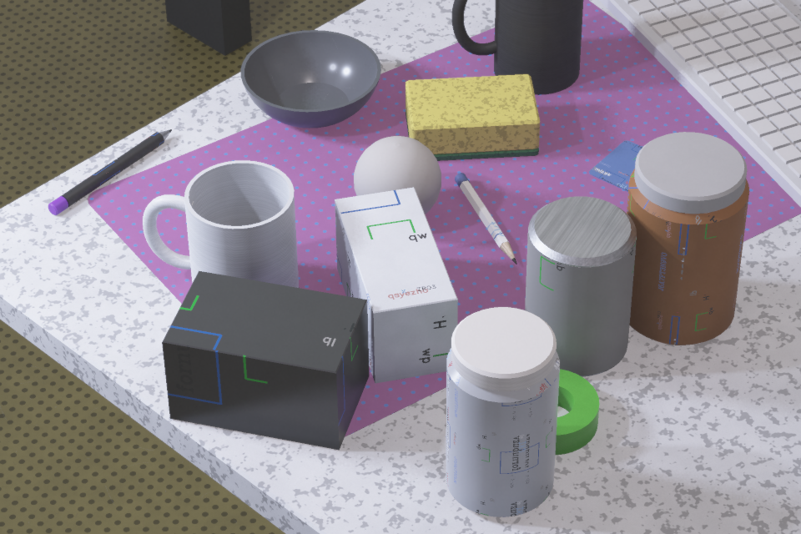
Prompt: Find the true width of the jar @ <501, 411>.
Response: 0.07 m

Prompt: How long is the jar @ <501, 411> in reality?
Response: 0.14 m

Prompt: What distance is there between the sponge @ <474, 117> and the jar @ <501, 411>?
Response: 0.40 m

